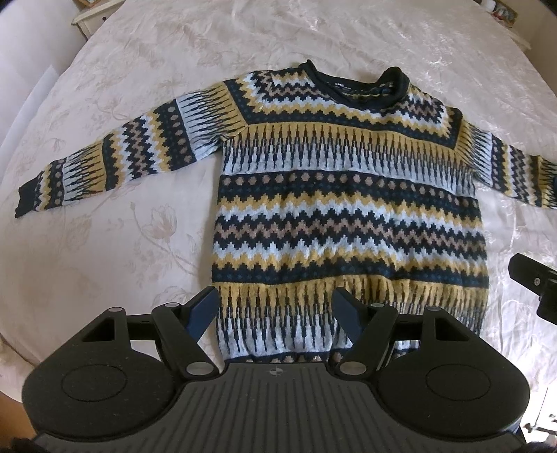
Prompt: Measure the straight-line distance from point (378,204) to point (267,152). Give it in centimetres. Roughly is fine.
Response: The distance is about 17 cm.

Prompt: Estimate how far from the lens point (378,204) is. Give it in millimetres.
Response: Estimated at 319 mm.

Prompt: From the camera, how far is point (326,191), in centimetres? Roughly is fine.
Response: Around 32 cm.

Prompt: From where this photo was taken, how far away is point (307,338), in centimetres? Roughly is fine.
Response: About 28 cm from the camera.

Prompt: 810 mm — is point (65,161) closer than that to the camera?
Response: yep

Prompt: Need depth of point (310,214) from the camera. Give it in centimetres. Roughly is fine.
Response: About 32 cm.

